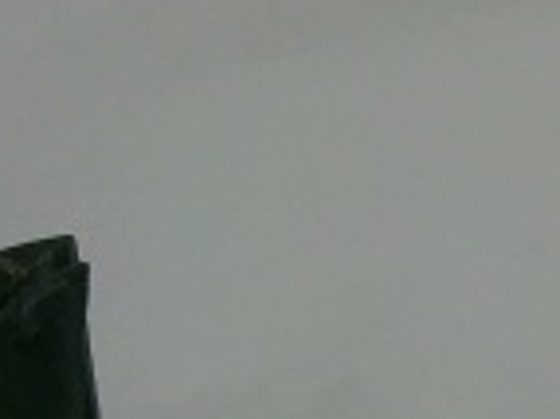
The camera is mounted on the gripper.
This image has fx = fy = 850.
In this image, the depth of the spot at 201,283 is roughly 21.6 cm.
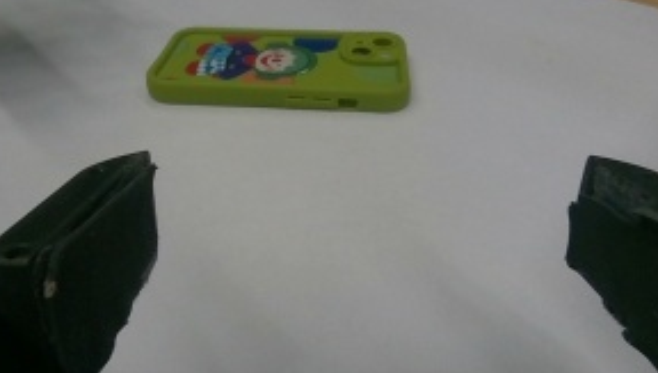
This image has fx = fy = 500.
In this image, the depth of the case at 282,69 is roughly 28.6 cm.
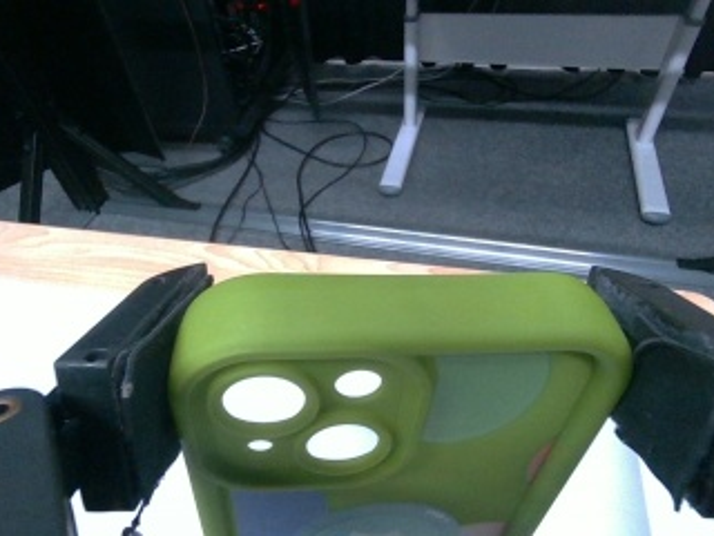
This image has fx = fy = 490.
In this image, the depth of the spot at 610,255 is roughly 129.2 cm.
